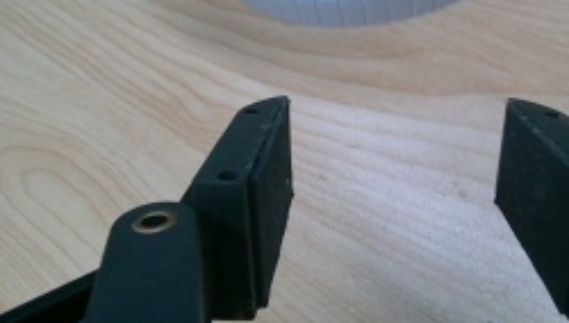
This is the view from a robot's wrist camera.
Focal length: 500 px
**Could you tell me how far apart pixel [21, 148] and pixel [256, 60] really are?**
It comes to 10.4 centimeters.

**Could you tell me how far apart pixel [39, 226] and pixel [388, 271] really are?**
It comes to 12.8 centimeters.

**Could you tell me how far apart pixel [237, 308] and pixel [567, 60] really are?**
It comes to 15.6 centimeters.

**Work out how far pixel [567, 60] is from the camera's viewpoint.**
Roughly 17.0 centimeters from the viewpoint.

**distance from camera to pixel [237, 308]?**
8.0 centimeters, roughly.

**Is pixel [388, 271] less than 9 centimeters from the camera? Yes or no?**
No.

